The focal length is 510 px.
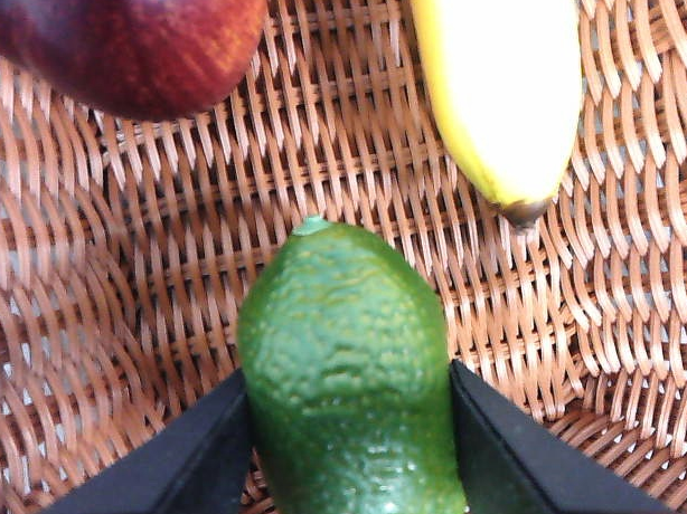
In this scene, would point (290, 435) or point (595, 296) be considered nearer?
point (290, 435)

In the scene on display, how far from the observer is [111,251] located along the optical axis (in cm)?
14.9

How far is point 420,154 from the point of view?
0.159 meters

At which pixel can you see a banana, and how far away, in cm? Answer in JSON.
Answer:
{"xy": [497, 86], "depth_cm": 12.1}

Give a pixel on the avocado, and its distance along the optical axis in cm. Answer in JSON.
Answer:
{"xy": [349, 376], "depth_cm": 8.8}

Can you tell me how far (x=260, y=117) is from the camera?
15.5cm

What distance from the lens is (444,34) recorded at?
0.125 metres

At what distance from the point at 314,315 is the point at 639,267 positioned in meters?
0.101

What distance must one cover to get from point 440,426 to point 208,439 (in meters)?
0.042

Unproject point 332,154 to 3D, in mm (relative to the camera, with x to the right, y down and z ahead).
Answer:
(-3, -32, 157)

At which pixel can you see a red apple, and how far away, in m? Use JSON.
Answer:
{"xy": [128, 40], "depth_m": 0.101}

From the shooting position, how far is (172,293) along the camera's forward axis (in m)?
0.156

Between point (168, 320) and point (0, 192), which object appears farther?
point (168, 320)

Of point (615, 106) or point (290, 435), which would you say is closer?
point (290, 435)

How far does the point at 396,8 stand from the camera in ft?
0.513

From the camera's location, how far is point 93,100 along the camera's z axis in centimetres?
11.2

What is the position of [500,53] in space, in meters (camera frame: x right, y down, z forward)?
(0.037, -0.049, 0.120)

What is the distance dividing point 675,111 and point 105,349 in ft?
0.523

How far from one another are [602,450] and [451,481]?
78 mm

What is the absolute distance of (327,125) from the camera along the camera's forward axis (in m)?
0.158
